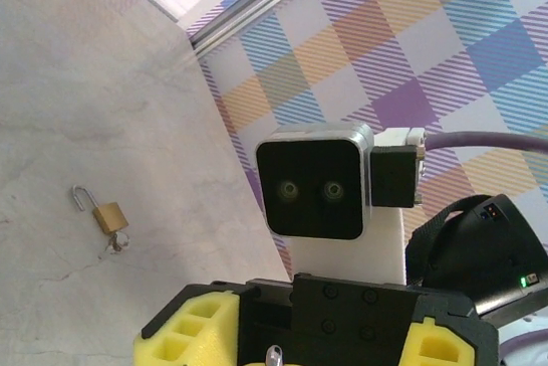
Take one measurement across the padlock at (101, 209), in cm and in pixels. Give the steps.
Actual span ≈ 5.2 cm
Endpoints: (75, 185), (122, 228)
Span in pixels = √((122 − 75)² + (228 − 185)²) = 64 px
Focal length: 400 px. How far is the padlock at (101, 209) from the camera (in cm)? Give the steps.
Depth = focal length × actual span ÷ span in pixels = 400 × 5.2 ÷ 64 = 32.5 cm
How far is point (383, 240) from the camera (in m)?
0.167
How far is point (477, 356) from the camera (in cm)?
11.0
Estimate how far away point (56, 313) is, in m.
0.268
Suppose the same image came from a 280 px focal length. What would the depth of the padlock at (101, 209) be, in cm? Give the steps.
Depth = focal length × actual span ÷ span in pixels = 280 × 5.2 ÷ 64 = 22.8 cm
